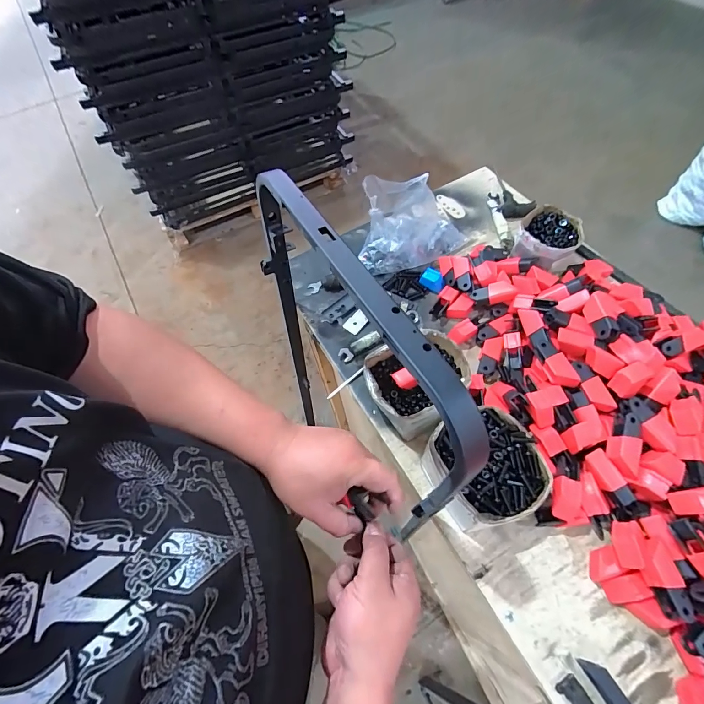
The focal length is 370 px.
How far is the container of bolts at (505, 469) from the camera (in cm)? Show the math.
Endpoints: (442, 424), (500, 525)
Real span: about 17.7 cm
Span in pixels = sqrt((500 - 442)^2 + (525 - 424)^2) = 116 px
Distance = focal length * real span / span in pixels = 370 * 17.7 / 116 = 56.5 cm
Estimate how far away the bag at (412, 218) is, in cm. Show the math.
Endpoints: (365, 241), (465, 241)
Real span: about 22.3 cm
Span in pixels = 465 - 365 = 100 px
Distance = focal length * real span / span in pixels = 370 * 22.3 / 100 = 82.5 cm
